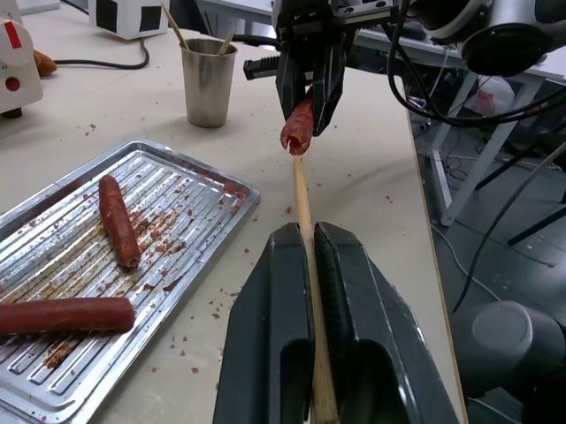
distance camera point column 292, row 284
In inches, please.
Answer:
2.7 inches.
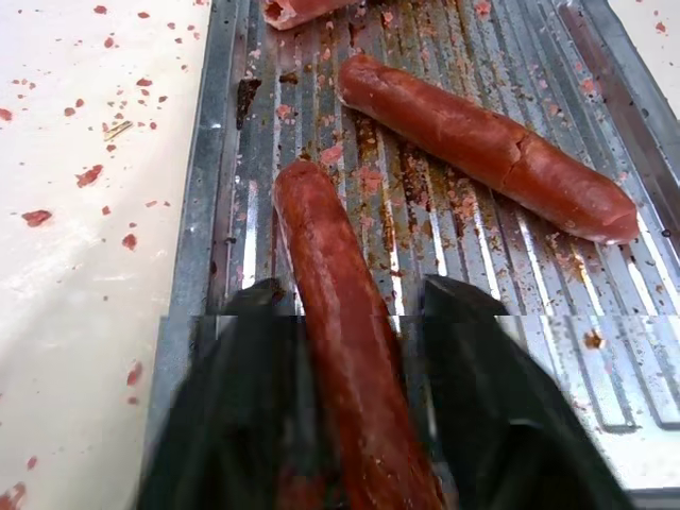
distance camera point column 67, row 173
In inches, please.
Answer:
5.0 inches.
